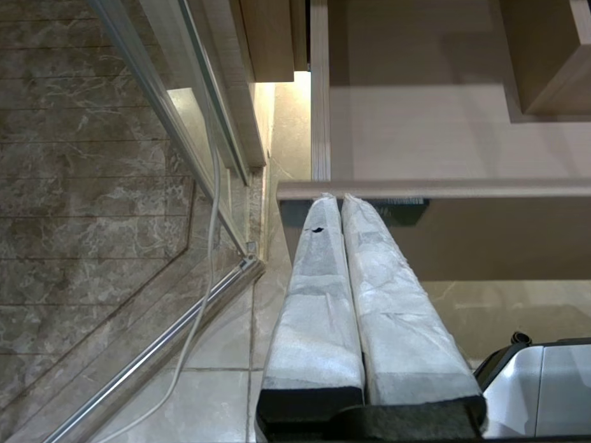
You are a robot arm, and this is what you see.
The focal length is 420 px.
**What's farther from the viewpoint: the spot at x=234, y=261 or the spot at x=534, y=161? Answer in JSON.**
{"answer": "spot at x=234, y=261"}

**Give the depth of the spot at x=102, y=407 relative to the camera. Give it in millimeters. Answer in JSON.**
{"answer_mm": 581}

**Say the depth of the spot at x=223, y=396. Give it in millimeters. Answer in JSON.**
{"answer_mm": 604}

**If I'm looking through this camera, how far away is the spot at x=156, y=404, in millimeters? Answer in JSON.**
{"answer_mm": 601}

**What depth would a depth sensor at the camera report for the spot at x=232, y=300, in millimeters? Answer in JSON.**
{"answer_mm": 660}

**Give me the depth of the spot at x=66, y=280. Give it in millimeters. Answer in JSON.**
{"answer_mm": 655}

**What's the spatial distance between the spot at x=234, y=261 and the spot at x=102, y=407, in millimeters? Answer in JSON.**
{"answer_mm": 276}

